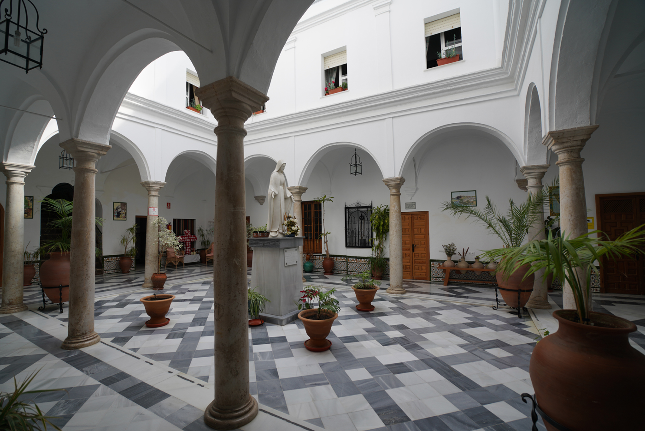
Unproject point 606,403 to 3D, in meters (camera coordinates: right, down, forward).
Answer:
(1.62, 1.07, 1.75)

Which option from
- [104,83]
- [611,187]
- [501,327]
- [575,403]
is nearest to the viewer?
[575,403]

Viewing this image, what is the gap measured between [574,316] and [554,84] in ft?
10.4

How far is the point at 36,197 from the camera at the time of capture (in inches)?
384

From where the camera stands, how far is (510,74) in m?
6.88

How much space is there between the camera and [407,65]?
8297mm

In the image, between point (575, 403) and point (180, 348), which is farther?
point (180, 348)

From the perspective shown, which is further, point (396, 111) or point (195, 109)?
point (195, 109)

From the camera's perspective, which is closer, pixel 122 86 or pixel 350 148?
pixel 122 86

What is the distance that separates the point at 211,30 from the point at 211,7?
0.17 m

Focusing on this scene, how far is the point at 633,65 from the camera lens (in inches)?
205

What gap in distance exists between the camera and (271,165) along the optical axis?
13.3m

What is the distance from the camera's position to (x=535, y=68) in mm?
4945

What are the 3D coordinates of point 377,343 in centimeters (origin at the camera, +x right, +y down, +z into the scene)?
(82, 190, 459)

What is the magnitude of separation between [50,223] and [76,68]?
13.9ft

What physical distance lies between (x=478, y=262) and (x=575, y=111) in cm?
546

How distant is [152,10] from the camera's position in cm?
323

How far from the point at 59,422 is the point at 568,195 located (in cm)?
617

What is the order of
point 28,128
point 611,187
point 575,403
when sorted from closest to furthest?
point 575,403
point 28,128
point 611,187

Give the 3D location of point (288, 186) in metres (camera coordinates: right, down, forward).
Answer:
(-1.06, -0.92, 9.64)

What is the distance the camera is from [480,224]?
9.17 meters

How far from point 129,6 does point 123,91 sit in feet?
4.26

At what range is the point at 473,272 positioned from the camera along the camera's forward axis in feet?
30.0
